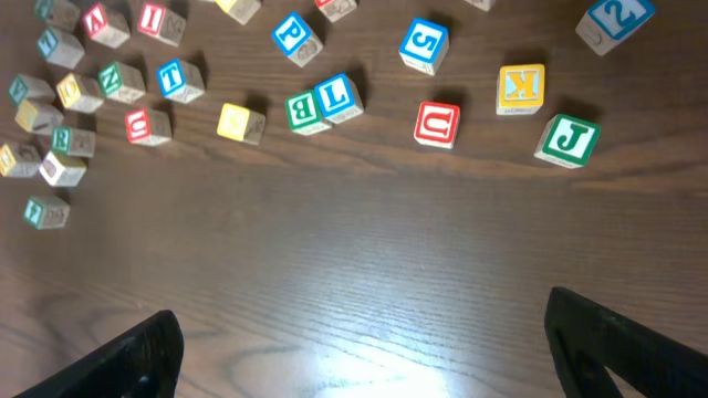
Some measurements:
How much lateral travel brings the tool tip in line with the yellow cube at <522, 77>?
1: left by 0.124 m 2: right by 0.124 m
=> 2: right by 0.124 m
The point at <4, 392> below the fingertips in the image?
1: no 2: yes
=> 2: yes
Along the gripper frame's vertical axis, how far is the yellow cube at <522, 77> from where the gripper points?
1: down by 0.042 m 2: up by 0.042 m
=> 2: up by 0.042 m
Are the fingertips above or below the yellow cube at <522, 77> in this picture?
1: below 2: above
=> 1: below
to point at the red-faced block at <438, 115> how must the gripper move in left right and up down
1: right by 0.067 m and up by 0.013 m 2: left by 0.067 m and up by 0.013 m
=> 1: right by 0.067 m and up by 0.013 m
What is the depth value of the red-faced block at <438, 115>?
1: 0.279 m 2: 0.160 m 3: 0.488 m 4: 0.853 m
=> 1: 0.279 m
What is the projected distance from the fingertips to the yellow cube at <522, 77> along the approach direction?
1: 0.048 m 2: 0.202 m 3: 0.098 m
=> 2: 0.202 m
